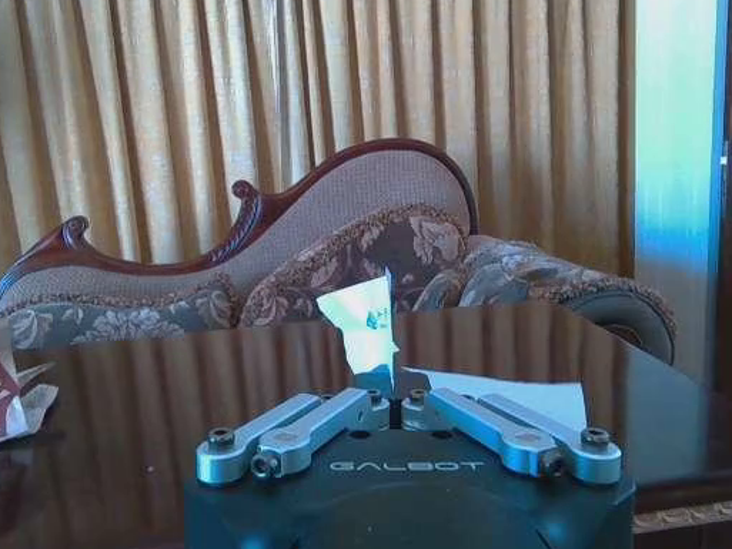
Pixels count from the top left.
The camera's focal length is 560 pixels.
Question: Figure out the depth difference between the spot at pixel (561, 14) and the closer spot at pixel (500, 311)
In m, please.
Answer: 1.72

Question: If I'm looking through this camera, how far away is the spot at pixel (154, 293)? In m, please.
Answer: 1.78

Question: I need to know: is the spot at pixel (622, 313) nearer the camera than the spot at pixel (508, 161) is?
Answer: yes

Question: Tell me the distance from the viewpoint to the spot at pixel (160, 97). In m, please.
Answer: 2.27

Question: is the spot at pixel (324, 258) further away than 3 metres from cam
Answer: no

